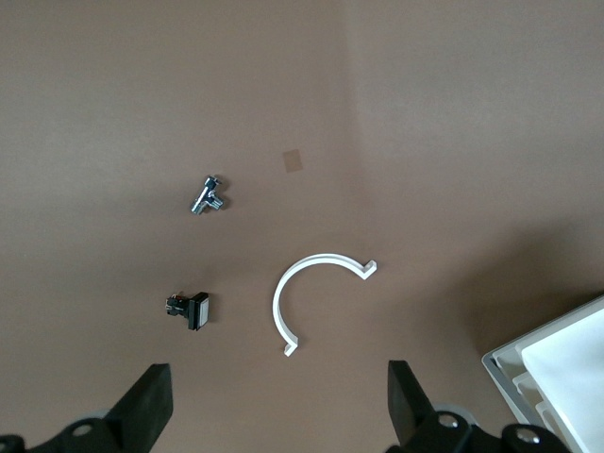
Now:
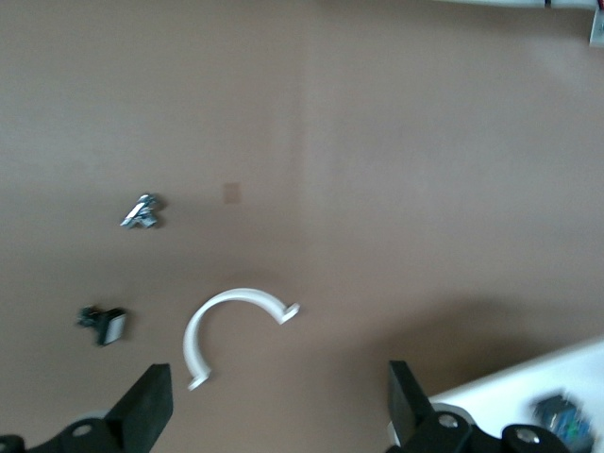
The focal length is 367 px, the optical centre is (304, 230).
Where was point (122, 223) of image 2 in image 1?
[191, 209]
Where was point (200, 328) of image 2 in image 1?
[284, 298]
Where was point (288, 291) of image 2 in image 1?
[363, 249]
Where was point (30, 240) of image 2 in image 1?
[108, 241]
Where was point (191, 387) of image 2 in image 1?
[286, 355]
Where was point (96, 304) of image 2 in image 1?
[180, 292]
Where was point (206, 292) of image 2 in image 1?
[283, 262]
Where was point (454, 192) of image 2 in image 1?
[522, 118]
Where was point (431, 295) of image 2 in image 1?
[510, 229]
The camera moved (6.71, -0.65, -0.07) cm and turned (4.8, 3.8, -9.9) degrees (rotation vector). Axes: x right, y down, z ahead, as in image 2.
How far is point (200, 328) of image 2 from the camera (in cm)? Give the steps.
In image 1: (284, 298)
Lens distortion: small
Corrected for the turn = (284, 298) rotated by (-4.8, -3.8, 9.9) degrees = (245, 324)
Disparity in x = 245 - 200 = 45 px
Pixels from centre = 245 - 304 = -59 px
Depth = (focal length · move right - pixels from centre · move ahead) / disparity = (367 · 6.71 - (-59) · (-0.07)) / 45 = (2462.57 - 4.13) / 45 = 2458.44 / 45 = 54.6 cm
